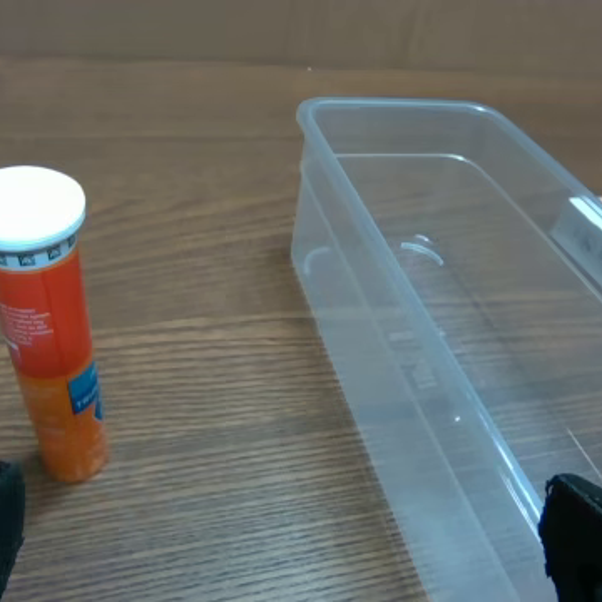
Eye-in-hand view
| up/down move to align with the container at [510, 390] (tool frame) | 4.1 inches down. |
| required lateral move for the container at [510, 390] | Right. |
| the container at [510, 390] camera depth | 11.9 inches. |
